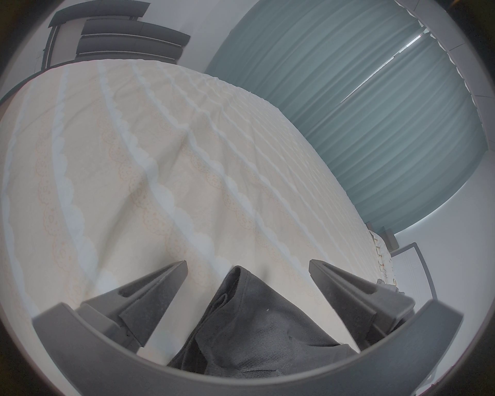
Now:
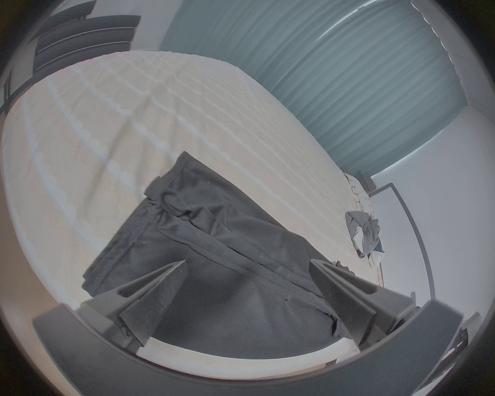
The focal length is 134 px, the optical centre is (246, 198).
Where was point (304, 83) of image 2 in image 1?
[340, 132]
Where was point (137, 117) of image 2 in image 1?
[161, 174]
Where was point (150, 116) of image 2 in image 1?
[184, 173]
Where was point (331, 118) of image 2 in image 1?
[362, 171]
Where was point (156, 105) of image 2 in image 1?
[195, 152]
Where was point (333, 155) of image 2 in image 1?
[360, 209]
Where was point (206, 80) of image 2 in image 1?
[255, 121]
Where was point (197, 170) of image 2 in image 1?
[257, 303]
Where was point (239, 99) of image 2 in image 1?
[288, 150]
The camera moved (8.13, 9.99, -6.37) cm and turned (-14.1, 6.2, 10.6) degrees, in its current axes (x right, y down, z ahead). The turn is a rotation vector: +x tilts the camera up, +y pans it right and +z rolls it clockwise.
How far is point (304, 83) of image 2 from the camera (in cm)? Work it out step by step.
In image 1: (340, 132)
Lens distortion: too large to triangulate
Depth ≈ 101.3 cm
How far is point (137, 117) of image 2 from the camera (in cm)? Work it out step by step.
In image 1: (161, 174)
Lens distortion: too large to triangulate
Depth ≈ 16.3 cm
